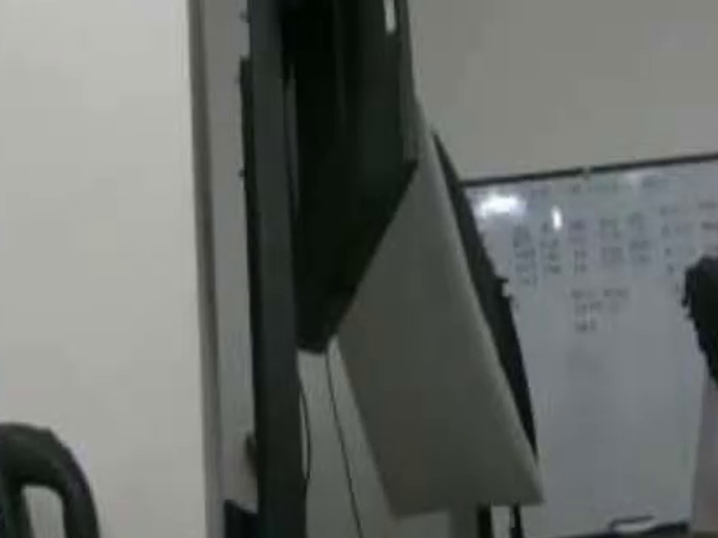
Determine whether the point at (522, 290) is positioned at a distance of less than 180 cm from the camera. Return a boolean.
false
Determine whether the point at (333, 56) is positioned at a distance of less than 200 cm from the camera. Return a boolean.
true
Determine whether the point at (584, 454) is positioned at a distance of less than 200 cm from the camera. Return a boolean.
false
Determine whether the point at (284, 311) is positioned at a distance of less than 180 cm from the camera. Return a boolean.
true
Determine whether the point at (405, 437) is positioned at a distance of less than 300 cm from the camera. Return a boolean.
true
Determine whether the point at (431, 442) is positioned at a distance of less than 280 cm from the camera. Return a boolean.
true
